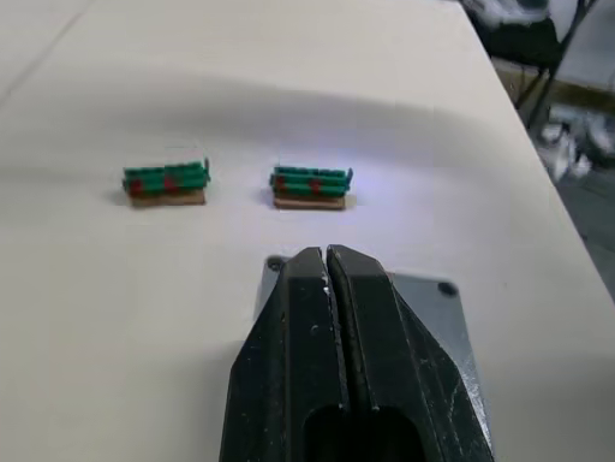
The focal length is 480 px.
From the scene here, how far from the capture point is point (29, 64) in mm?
328

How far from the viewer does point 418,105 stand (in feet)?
1.242

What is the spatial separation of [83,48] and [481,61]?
1.190 feet

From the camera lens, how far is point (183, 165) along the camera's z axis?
251 millimetres

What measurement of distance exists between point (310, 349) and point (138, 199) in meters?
0.207

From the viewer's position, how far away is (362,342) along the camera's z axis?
64 mm

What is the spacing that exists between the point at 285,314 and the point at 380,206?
220mm

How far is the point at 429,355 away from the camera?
0.066 m

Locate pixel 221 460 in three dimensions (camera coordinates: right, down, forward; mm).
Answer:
(-10, 27, 55)

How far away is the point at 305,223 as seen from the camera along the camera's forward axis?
262 millimetres

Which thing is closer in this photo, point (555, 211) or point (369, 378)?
point (369, 378)

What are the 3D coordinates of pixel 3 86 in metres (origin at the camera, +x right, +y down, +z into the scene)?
(-0.205, -0.098, 0.304)

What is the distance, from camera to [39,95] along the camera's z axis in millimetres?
303

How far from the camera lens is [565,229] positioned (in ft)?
0.980

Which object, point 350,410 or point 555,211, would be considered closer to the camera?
point 350,410

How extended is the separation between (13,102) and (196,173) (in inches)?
5.78

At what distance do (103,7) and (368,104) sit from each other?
0.854 ft

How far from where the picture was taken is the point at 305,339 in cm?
6.5

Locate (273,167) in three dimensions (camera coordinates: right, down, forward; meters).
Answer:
(-0.021, -0.038, 0.290)
